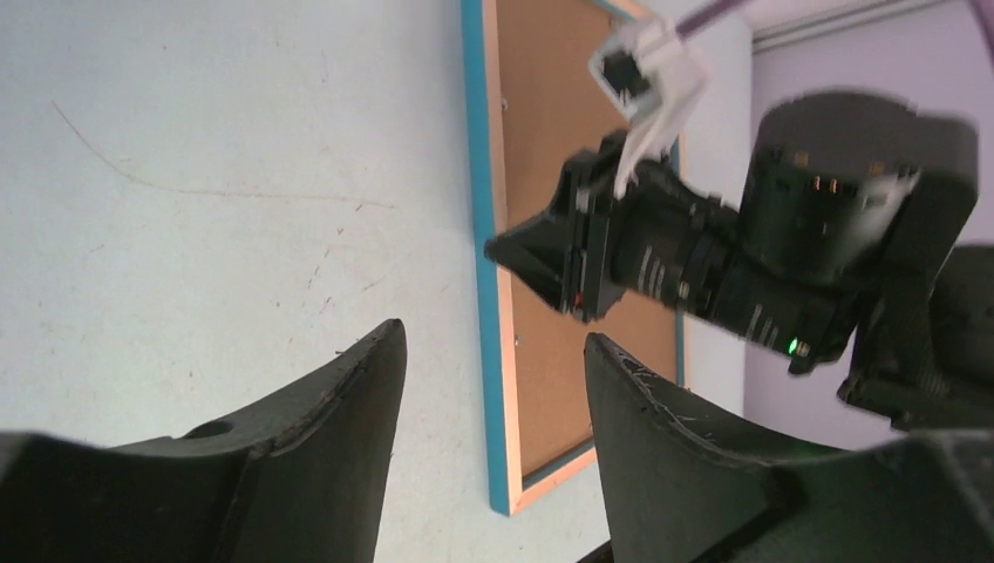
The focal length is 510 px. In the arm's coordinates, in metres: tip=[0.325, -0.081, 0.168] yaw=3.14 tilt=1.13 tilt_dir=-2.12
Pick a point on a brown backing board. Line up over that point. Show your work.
Brown backing board: pixel (560, 114)
Spot straight below the gripper: (265, 319)
Offset right in the image ≈ 0.248 m
Offset up in the image ≈ 0.164 m
Image right, in the arm's axes = (cos(yaw), sin(yaw)) = (cos(3.14), sin(3.14)) = (-1.000, 0.002)
Image up, in the arm's axes = (-sin(yaw), cos(yaw)) = (-0.002, -1.000)
Move = offset right × image right + offset up × image up = 0.248 × (-1.000, 0.002) + 0.164 × (-0.002, -1.000) = (-0.248, -0.164) m
New position = tip + move = (0.325, -0.081) + (-0.248, -0.164) = (0.077, -0.245) m
Length of the move = √((-0.248)² + (-0.164)²) = 0.297 m
Lined up already (within 0.02 m)? 0.297 ≥ 0.02, so no
